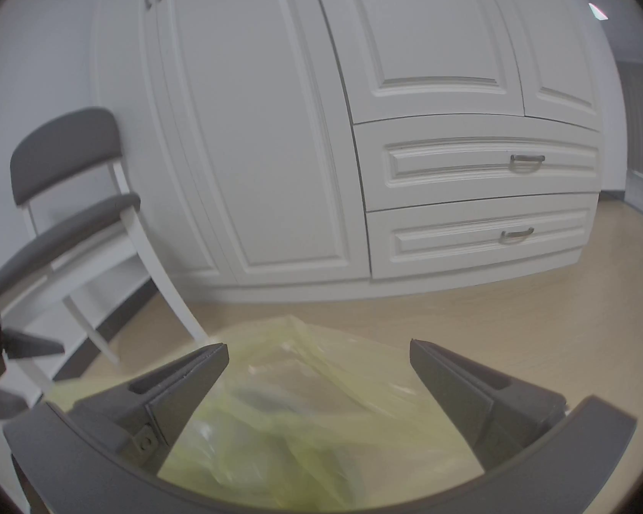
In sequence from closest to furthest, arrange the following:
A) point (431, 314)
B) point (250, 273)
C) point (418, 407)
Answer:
point (418, 407), point (431, 314), point (250, 273)

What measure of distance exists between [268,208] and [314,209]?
11.0 centimetres

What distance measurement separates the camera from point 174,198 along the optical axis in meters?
0.457

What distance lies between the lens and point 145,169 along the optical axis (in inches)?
16.41

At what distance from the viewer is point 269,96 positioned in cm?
31.4

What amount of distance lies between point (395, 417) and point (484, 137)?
550mm

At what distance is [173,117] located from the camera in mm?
340

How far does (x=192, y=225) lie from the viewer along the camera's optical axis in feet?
1.631

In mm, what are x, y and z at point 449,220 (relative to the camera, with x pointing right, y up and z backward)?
(290, 80, -398)

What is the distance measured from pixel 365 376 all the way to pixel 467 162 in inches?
18.96

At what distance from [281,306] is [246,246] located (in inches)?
8.70

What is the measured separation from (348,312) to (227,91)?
61.3cm

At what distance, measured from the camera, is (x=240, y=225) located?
47.8 centimetres

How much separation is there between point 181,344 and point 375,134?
2.521 feet

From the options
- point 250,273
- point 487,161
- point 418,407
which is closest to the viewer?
point 418,407

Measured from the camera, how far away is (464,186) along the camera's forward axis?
1.159 feet

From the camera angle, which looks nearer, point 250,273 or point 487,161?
point 487,161

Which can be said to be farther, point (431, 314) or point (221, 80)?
point (431, 314)

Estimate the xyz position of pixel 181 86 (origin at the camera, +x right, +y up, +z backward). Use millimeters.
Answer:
(-328, 396, -298)

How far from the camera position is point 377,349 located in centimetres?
41.8

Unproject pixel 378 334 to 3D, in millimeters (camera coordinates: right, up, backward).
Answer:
(138, -186, -451)

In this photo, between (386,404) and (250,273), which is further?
(250,273)

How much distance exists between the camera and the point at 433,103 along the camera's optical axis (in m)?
0.283
